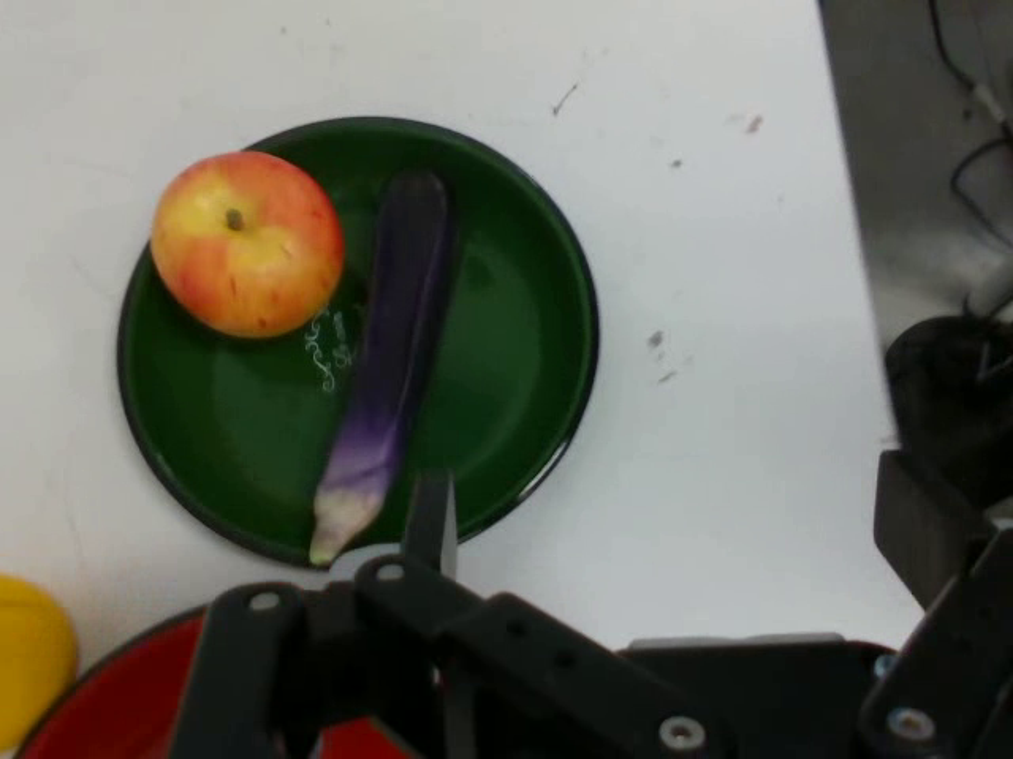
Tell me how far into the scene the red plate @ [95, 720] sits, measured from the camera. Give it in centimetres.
approx. 38.9 cm
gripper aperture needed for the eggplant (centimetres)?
approx. 3.4 cm
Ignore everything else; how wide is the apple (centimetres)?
approx. 8.1 cm
